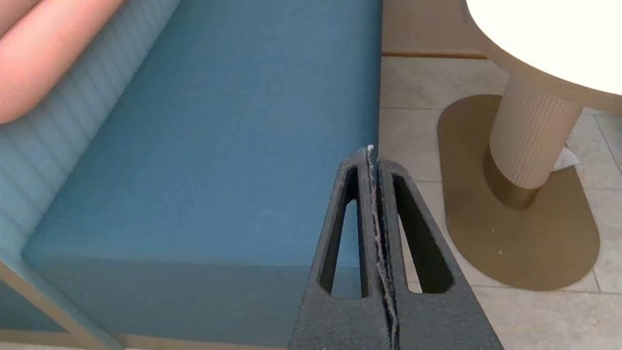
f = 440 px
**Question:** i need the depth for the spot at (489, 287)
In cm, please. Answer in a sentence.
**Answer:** That's 105.1 centimetres.

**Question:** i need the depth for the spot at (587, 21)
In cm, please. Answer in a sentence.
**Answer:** That's 43.7 centimetres.

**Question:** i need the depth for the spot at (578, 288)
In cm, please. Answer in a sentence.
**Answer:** That's 103.4 centimetres.

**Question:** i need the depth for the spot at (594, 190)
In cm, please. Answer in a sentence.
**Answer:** That's 123.1 centimetres.

